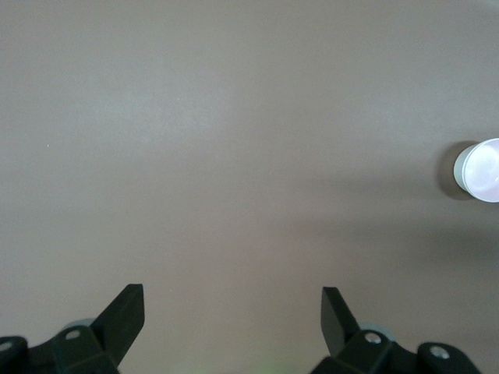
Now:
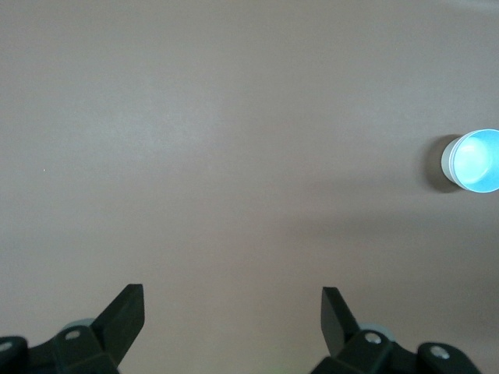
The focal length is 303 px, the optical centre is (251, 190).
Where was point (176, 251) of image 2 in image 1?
[177, 238]
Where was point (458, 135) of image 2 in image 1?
[475, 142]
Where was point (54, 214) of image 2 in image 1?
[55, 192]
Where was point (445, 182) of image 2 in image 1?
[456, 189]
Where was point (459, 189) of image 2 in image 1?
[469, 197]
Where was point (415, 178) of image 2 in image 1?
[425, 183]
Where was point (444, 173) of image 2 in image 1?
[456, 180]
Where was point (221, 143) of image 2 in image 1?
[230, 132]
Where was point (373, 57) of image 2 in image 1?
[395, 54]
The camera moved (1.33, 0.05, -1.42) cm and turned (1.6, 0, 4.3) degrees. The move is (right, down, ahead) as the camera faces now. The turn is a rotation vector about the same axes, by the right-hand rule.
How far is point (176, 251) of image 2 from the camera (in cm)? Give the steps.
Same point in image 1: (177, 238)
Lens distortion: small
With the camera's turn undone = (177, 238) rotated by (-1.6, 0, -4.3) degrees = (181, 252)
Parallax in x = 181 - 176 = 5 px, too small to triangulate
Estimated depth: about 64.2 cm
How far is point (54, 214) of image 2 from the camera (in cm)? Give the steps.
Same point in image 1: (55, 192)
Lens distortion: small
With the camera's turn undone = (55, 192) rotated by (-1.6, 0, -4.3) degrees = (56, 215)
Parallax in x = 56 - 54 = 2 px, too small to triangulate
Estimated depth: about 63.5 cm
